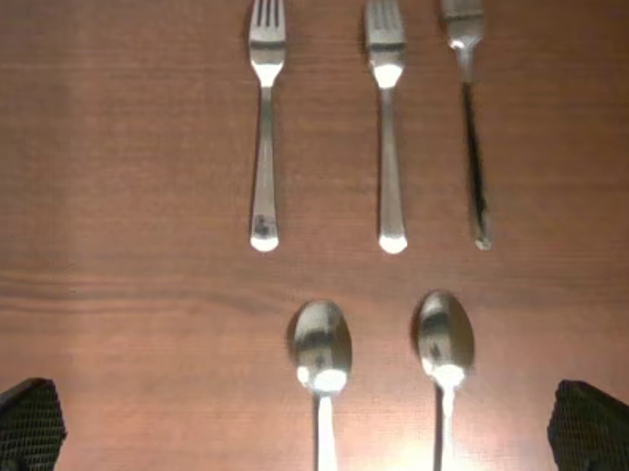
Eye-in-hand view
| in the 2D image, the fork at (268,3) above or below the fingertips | above |
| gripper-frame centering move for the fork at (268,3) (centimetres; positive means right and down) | [-2.7, -5.6] |
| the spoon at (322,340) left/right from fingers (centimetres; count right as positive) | 1.4 |
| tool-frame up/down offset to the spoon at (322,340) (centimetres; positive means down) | 16.6 |
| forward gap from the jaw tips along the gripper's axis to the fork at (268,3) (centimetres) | 35.0 |
